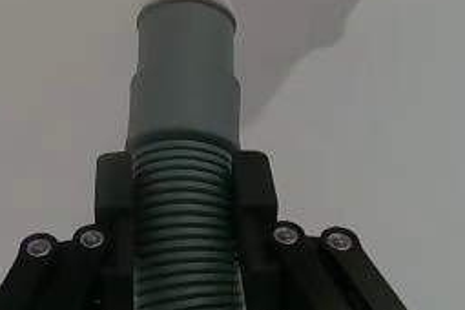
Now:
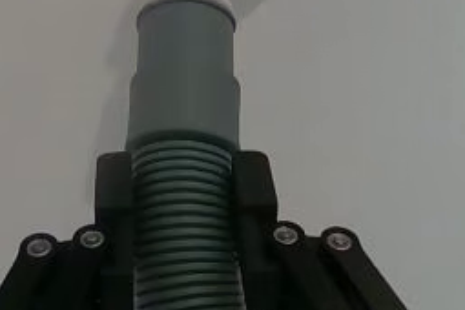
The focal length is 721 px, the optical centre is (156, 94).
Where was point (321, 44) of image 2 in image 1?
[344, 111]
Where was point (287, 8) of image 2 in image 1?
[313, 76]
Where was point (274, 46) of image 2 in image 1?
[301, 111]
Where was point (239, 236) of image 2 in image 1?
on the gripper
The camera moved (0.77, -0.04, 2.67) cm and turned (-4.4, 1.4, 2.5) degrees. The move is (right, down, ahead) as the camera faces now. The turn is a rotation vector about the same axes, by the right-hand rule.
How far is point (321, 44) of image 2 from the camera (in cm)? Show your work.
Same point in image 1: (344, 111)
Lens distortion: small
With the camera's turn undone = (344, 111) rotated by (4.4, -1.4, -2.5) degrees = (325, 48)
Disparity in x = 325 - 321 = 4 px, too small to triangulate
Depth by eye ≈ 26.1 cm
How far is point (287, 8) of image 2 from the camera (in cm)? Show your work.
Same point in image 1: (313, 76)
Lens distortion: small
With the camera's turn undone = (313, 76) rotated by (4.4, -1.4, -2.5) degrees = (293, 14)
Disparity in x = 293 - 287 = 6 px, too small to triangulate
Depth by eye ≈ 27.2 cm
